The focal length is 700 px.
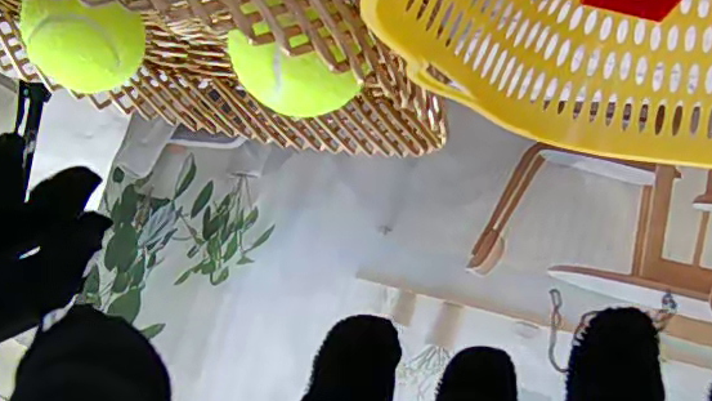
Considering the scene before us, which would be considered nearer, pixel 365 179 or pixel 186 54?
pixel 186 54

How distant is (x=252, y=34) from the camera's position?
25.5 centimetres

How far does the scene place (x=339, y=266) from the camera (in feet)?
2.793

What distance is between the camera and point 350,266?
33.13 inches

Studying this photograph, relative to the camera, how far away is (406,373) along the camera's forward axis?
0.760 m

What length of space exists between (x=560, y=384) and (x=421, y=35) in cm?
53.5

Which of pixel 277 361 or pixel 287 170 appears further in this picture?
pixel 287 170

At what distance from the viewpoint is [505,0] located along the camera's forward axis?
259 mm

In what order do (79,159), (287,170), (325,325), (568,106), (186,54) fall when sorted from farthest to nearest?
1. (79,159)
2. (287,170)
3. (325,325)
4. (186,54)
5. (568,106)

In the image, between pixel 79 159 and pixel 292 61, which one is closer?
pixel 292 61

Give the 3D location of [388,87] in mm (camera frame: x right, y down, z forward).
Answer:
(13, -43, 282)

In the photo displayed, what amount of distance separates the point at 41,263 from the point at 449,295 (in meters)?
0.546

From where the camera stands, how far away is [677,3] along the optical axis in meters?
0.244

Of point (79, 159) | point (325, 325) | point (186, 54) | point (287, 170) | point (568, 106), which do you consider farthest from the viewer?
point (79, 159)

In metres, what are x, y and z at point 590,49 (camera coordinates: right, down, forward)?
(0.096, -0.061, 0.287)

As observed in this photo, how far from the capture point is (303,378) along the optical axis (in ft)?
2.721

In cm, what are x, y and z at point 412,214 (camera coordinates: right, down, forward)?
(6.8, 1.8, 81.8)

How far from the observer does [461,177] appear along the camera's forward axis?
2.616 feet

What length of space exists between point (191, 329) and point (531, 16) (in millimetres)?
800

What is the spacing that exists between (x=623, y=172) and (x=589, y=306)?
0.466 ft

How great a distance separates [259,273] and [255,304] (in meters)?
0.041

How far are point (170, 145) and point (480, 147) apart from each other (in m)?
0.542

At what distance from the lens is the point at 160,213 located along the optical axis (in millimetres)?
1098
